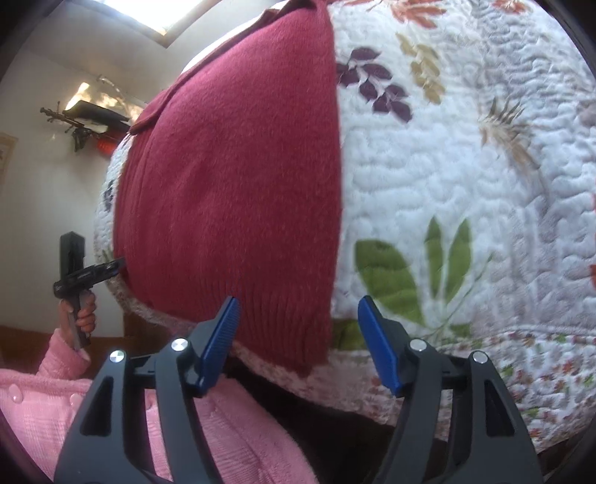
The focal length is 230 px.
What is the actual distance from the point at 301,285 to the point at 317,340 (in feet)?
0.118

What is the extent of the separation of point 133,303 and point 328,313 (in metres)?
0.545

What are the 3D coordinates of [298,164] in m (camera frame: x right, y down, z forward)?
(0.000, -0.052, 0.142)

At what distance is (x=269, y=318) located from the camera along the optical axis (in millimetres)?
148

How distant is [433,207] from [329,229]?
74 mm

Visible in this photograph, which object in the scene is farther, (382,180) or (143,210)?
(143,210)

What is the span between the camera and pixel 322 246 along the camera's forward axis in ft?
0.431

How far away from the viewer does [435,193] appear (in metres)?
0.134

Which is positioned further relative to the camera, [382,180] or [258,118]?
[258,118]

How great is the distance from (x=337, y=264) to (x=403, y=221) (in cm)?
4.9

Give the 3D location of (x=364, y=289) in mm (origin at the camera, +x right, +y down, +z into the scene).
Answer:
(39, 27, 133)

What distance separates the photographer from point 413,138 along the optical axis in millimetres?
142

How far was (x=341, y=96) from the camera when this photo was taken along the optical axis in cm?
14.3

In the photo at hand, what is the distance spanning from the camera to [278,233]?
5.70 inches

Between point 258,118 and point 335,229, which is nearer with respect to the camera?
point 335,229

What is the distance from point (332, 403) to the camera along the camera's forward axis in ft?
0.591

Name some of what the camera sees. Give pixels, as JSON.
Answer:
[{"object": "pink fleecy sleeve", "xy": [63, 359]}]

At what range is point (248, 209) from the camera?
15.8 centimetres
